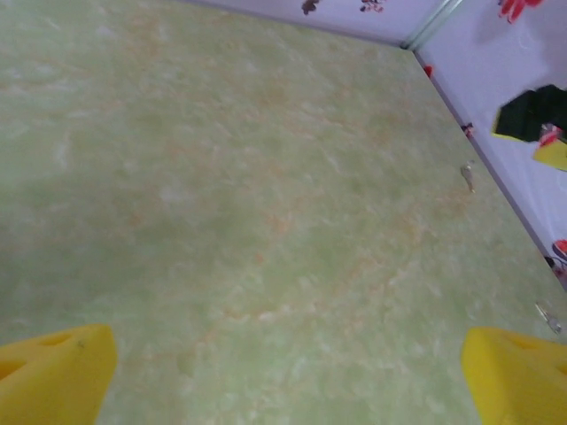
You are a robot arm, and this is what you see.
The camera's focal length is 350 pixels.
1. Find which of pixel 258,352 and pixel 199,124 lies farther from the camera.
(1) pixel 258,352
(2) pixel 199,124
(2) pixel 199,124
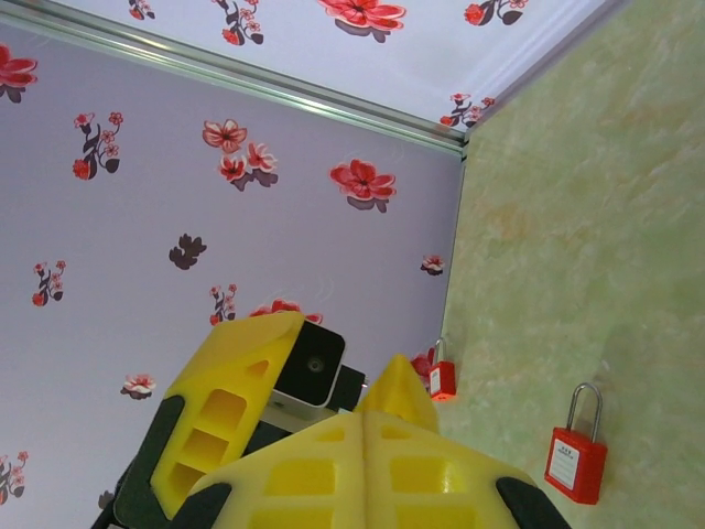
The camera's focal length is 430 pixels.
2. Find which of pixel 49,127 and pixel 151,481 lies farther from the camera.
(1) pixel 49,127
(2) pixel 151,481
(1) pixel 49,127
